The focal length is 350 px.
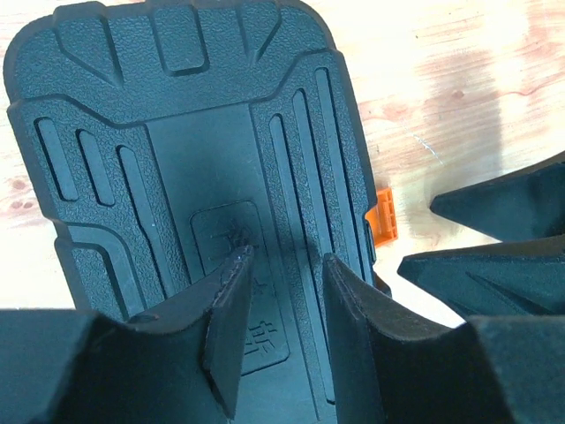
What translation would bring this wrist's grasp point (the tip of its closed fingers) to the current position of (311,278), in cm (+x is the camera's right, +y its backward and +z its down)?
(1.2, -1.2, 1.1)

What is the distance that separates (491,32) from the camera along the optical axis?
239 mm

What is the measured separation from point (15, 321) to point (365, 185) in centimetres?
14.4

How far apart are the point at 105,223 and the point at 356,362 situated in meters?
0.110

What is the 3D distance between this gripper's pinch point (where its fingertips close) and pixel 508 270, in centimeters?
10.1

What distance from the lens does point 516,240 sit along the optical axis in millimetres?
225

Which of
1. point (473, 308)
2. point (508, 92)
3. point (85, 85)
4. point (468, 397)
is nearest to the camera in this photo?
point (468, 397)

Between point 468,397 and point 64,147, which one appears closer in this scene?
point 468,397

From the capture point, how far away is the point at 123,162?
0.435 ft

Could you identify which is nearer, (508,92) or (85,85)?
(85,85)

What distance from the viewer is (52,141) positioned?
0.417ft

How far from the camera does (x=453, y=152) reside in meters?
0.246

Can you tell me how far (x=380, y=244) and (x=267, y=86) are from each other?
135 mm

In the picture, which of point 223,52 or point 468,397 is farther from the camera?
point 223,52

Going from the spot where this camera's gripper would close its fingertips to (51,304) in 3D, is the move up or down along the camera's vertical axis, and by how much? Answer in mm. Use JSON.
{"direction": "down", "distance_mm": 32}

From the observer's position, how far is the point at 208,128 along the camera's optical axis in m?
0.138

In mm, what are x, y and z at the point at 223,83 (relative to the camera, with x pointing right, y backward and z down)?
(-26, -137, -52)

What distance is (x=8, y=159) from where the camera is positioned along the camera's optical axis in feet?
0.586

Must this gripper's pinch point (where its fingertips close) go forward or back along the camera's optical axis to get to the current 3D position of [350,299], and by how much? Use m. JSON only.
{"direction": "back", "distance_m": 0.058}

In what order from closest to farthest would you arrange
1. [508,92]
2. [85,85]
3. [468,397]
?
1. [468,397]
2. [85,85]
3. [508,92]

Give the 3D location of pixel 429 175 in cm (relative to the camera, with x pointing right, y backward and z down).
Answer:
(10.1, -24.4, -2.8)

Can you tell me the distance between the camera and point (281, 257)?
6.09 inches

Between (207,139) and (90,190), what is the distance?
4.9 cm

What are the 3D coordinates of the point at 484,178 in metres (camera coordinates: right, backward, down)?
(0.147, -0.257, -0.027)

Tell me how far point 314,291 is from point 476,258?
0.077 meters

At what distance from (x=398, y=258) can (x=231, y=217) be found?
14.8 cm

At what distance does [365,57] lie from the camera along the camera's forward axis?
219mm
